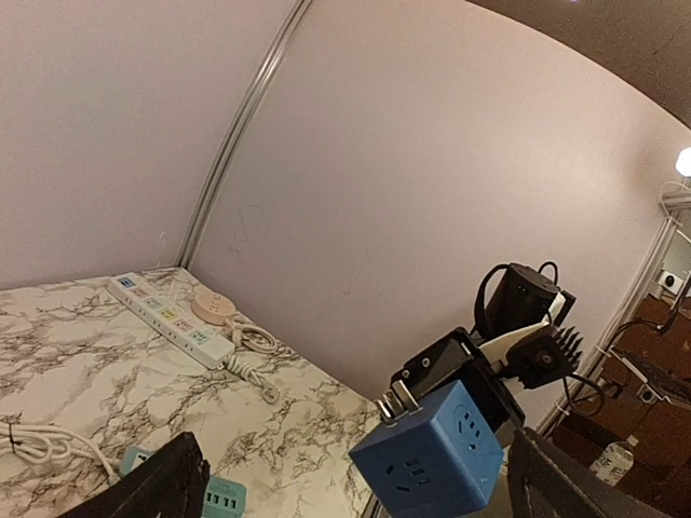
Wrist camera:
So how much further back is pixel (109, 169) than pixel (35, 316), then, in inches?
5.5
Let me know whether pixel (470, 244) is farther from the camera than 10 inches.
Yep.
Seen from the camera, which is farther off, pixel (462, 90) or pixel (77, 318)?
pixel (462, 90)
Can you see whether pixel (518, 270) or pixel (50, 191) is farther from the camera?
pixel (50, 191)
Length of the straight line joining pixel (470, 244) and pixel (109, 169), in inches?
30.0
